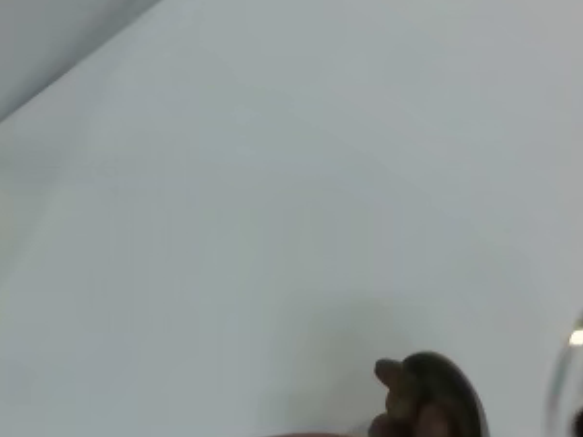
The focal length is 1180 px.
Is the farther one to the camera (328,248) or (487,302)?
(328,248)

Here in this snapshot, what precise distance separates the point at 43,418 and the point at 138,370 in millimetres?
192

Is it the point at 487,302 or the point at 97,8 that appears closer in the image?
the point at 487,302

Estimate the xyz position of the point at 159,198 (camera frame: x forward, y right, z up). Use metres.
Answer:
(0.631, -0.070, 0.011)

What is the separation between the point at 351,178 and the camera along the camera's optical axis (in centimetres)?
46.3

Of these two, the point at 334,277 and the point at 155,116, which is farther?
the point at 155,116

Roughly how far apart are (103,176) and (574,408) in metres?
0.50

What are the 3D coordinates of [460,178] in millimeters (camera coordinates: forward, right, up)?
(404, 56, 13)

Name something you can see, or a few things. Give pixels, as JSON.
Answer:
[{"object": "loaded spoon", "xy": [432, 422]}]

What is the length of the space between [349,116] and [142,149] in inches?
8.50

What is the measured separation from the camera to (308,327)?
1.603 ft

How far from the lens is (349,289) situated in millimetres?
462

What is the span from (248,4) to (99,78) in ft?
0.65

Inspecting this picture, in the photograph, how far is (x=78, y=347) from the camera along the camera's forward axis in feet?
2.46

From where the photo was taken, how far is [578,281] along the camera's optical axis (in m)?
0.35

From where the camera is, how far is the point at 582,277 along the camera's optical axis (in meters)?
0.35

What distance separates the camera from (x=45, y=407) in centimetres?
81.2

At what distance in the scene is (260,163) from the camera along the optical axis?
530 millimetres
